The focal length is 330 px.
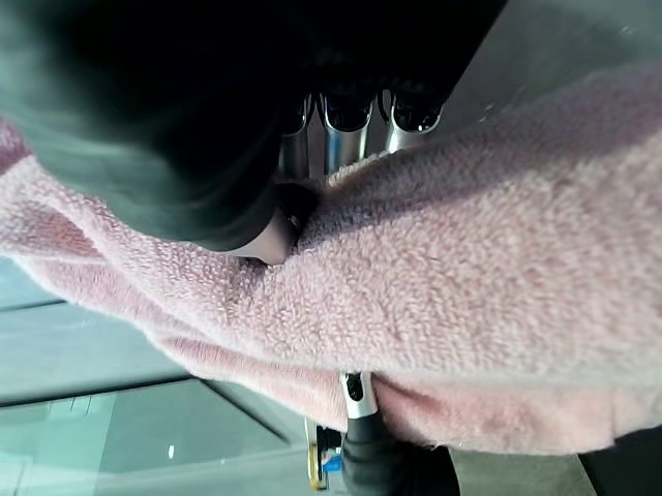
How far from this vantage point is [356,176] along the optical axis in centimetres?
9.1

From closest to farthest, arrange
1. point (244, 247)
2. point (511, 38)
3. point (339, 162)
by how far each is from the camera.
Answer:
1. point (244, 247)
2. point (339, 162)
3. point (511, 38)

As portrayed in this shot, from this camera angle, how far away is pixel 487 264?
0.295ft

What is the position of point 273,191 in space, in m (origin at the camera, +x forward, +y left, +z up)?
(0.083, 0.011, 0.018)

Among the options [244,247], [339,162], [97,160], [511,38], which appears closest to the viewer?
[97,160]

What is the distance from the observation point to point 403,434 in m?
0.193

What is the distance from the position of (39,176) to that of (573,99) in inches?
5.90

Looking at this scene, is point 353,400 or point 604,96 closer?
point 604,96

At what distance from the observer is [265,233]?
3.14 inches

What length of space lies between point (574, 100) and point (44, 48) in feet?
0.386

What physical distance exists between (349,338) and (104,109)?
0.067 metres

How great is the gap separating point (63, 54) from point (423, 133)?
90 millimetres

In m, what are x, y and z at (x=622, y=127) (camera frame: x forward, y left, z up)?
(0.082, -0.078, 0.034)

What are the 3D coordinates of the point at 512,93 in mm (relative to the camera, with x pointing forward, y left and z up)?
(154, -92, 79)

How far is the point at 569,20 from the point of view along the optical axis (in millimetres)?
135

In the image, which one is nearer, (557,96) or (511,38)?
(557,96)

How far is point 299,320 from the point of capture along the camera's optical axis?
0.083 m

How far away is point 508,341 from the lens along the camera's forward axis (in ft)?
0.310

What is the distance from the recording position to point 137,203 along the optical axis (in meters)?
0.065

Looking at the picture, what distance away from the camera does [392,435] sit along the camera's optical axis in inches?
7.69

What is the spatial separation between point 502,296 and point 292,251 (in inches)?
2.34

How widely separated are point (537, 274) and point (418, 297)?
32 millimetres

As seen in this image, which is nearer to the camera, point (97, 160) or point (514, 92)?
point (97, 160)
